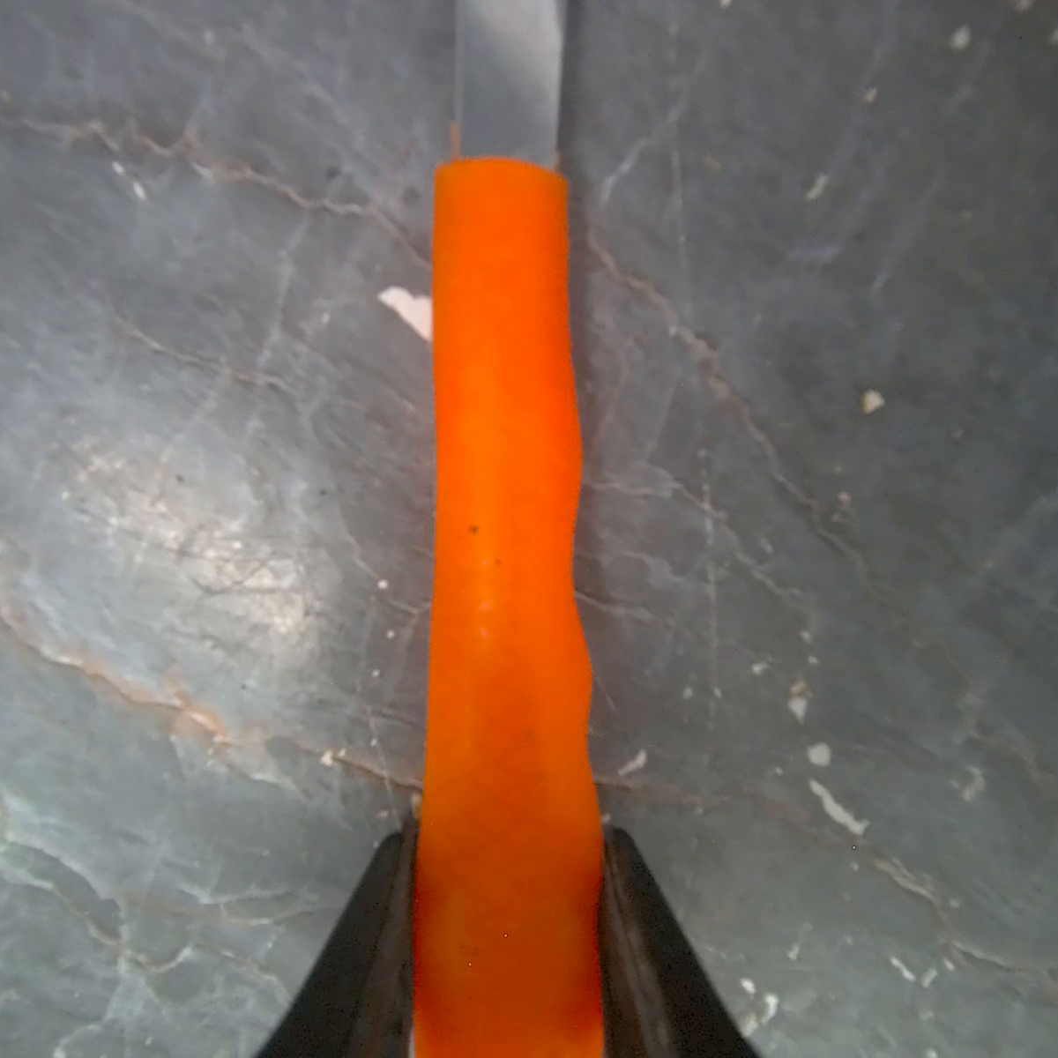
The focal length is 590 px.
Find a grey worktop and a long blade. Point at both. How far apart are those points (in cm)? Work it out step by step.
Grey worktop: at (41, 459), depth ≈ 8.1 cm
Long blade: at (509, 72), depth ≈ 7.4 cm
Difference in the image plane ≈ 7.8 cm
Depth difference = 8.1 - 7.4 = 0.7 cm
Distance = sqrt(difference in the image plane^2 + depth difference^2) = sqrt(7.8^2 + 0.7^2) = 7.8 cm
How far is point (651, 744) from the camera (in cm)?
9.5
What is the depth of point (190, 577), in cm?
8.6
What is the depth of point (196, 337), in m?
0.079
